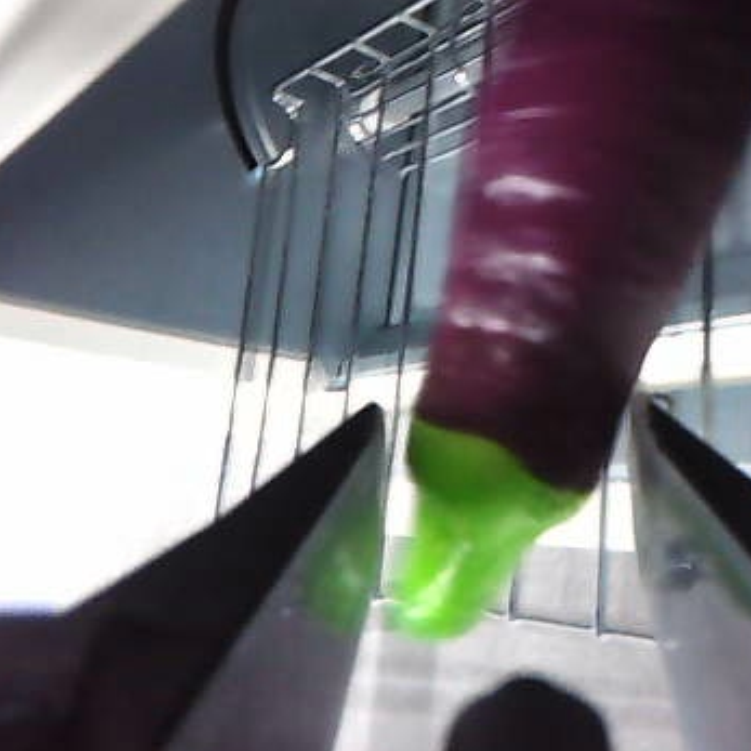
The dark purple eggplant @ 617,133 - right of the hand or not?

Yes

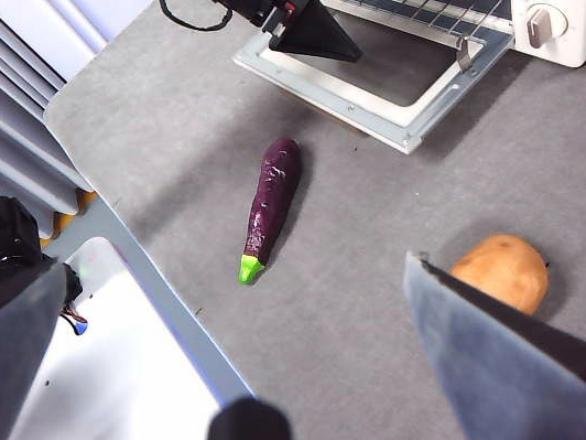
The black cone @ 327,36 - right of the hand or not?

Yes

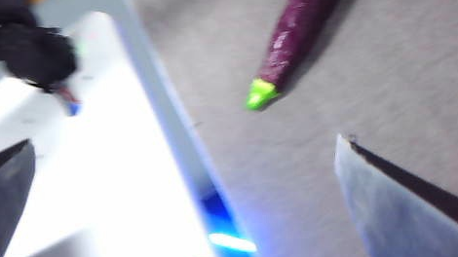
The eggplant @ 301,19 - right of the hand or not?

Yes

